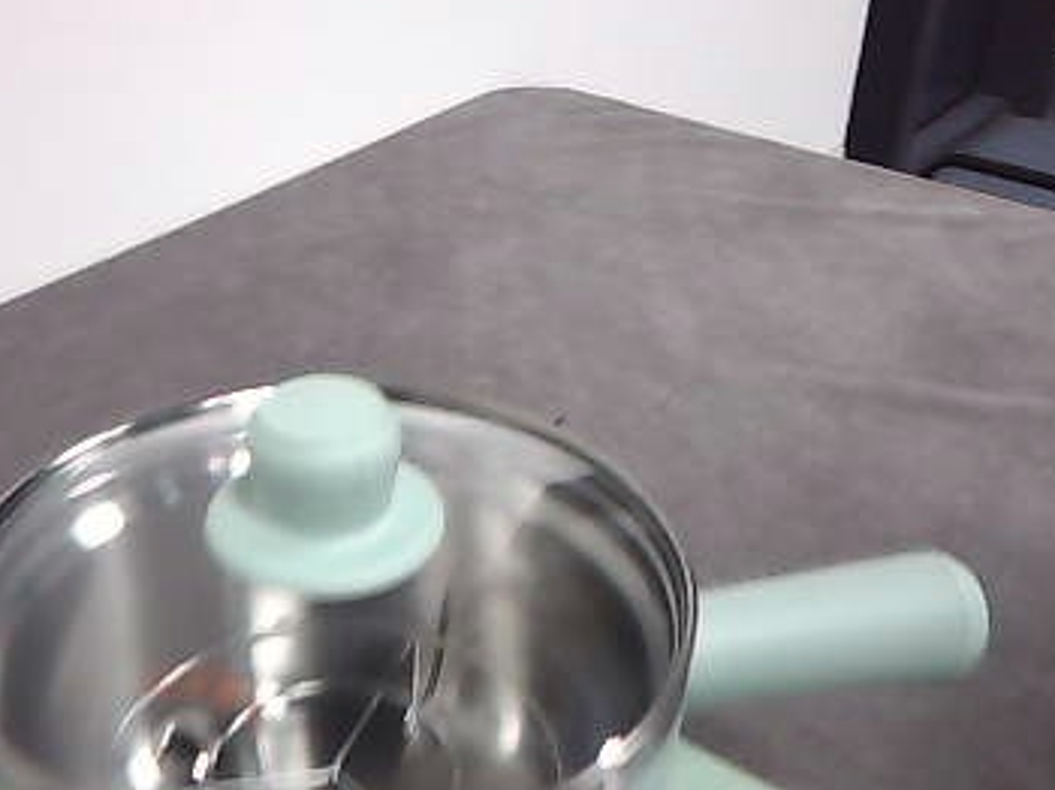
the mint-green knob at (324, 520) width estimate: 0.044 metres.
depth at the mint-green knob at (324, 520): 0.273 metres.
